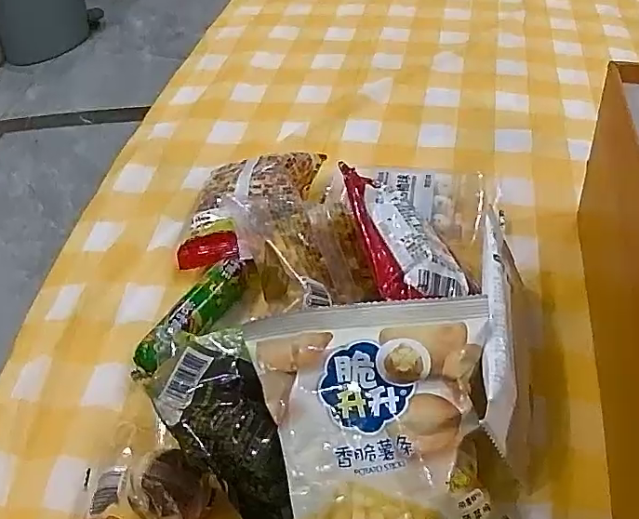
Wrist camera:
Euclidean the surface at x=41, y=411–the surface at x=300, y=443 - 17 cm
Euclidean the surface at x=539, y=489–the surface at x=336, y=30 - 51 cm
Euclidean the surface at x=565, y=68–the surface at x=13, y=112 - 134 cm
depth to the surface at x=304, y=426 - 28 cm
